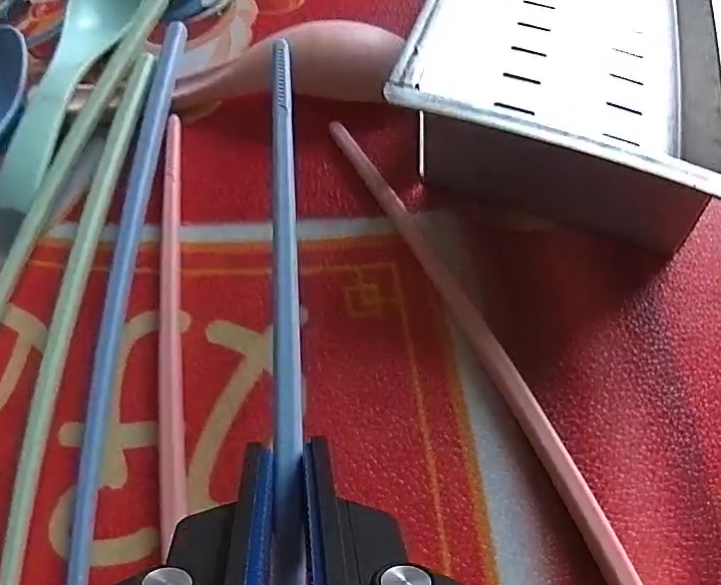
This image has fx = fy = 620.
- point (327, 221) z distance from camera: 18.4 centimetres
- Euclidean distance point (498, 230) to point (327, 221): 5.1 centimetres
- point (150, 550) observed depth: 14.2 centimetres
